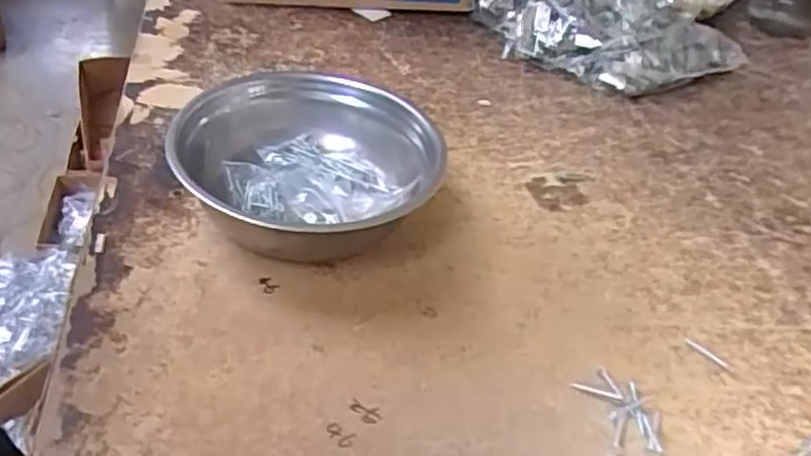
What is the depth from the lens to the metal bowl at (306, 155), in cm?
55.3
